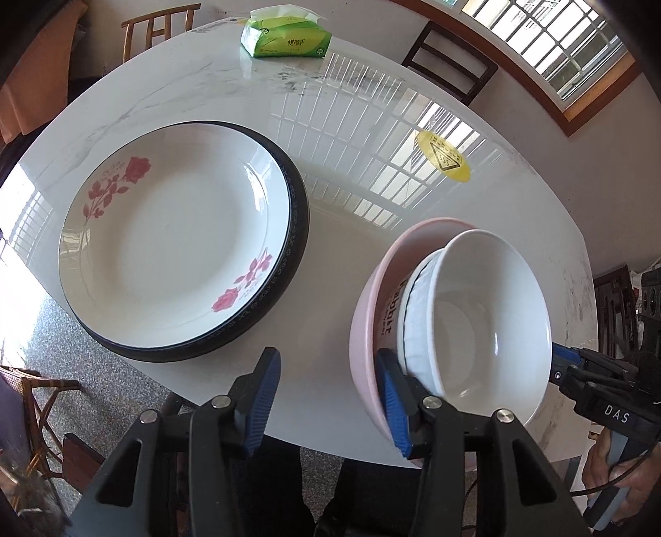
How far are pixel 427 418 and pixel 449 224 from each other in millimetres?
112

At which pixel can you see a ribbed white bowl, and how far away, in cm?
(415, 330), 9.7 cm

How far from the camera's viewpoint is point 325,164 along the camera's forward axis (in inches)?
8.87

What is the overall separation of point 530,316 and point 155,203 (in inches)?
11.15

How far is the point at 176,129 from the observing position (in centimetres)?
14.9

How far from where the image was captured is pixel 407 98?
0.333 metres

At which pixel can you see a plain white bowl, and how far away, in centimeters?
[491,313], 15.8 centimeters

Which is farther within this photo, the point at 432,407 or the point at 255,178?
the point at 255,178

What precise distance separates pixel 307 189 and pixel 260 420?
185 mm

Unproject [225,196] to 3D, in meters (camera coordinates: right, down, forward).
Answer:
(-0.075, -0.066, 0.170)

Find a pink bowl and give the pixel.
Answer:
(366, 313)

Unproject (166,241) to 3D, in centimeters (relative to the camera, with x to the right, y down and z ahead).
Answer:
(-11.2, -3.1, 15.0)

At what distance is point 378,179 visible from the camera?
239 mm

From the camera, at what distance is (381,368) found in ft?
0.325

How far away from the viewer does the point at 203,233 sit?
0.159 metres

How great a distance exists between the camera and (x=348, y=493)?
274 millimetres

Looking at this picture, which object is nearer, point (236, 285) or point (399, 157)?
point (236, 285)

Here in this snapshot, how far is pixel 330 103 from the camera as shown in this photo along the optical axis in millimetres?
264

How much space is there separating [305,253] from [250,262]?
5.1 cm

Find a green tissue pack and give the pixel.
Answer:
(286, 35)

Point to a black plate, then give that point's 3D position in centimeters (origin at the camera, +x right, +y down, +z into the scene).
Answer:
(299, 215), at (-1.7, -4.5, 15.9)

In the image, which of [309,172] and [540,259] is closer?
[309,172]
